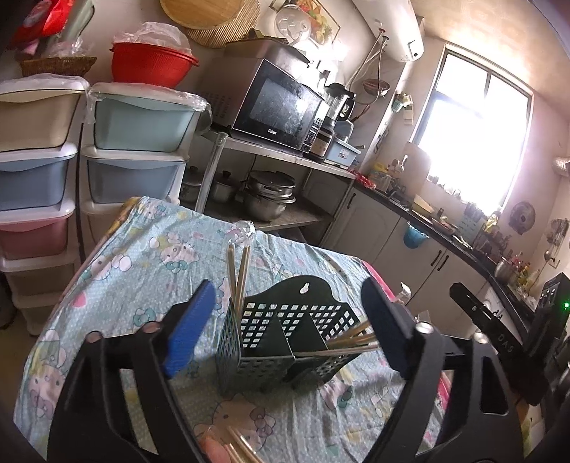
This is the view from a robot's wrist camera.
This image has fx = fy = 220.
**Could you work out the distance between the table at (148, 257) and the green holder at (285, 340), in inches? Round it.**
roughly 12 in

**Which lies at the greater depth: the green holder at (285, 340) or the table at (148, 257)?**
the table

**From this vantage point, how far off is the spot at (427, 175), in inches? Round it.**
roughly 65 in

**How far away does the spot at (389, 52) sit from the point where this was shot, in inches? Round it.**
roughly 49 in

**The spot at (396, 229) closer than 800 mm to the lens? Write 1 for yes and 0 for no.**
0

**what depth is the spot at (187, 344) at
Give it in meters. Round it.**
roughly 0.07 m

